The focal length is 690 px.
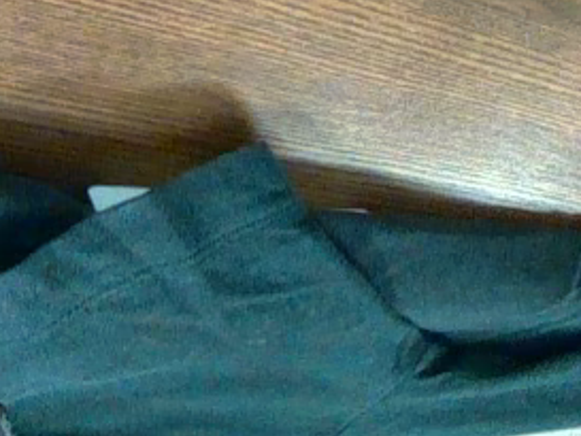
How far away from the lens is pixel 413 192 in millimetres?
234

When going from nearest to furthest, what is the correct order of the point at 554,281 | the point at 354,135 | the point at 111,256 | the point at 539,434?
the point at 111,256, the point at 354,135, the point at 554,281, the point at 539,434

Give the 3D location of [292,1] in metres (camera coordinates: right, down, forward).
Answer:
(0.001, -0.062, 0.196)

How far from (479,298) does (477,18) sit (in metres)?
0.096

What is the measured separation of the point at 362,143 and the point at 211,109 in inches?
1.96

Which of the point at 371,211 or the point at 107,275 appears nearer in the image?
the point at 107,275

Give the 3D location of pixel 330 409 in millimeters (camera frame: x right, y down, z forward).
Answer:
(15, 69, 250)

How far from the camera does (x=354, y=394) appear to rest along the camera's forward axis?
0.817 ft

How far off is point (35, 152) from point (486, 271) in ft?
0.490

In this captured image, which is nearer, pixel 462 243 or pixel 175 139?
pixel 175 139

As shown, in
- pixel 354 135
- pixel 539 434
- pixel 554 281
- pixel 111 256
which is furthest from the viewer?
pixel 539 434

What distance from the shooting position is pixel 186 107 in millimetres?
203

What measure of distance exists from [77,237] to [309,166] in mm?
73

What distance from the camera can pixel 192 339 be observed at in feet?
0.715

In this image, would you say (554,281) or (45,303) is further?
(554,281)

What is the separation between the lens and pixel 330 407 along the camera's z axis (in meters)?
0.250

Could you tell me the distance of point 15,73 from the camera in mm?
188

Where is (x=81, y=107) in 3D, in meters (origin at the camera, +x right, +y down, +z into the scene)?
(-0.057, -0.031, 0.196)

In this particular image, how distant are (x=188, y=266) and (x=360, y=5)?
0.300ft

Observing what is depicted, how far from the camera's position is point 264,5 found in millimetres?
195

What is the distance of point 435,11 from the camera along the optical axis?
0.207m

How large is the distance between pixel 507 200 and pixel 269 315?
97 mm

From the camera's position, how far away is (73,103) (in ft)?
0.639
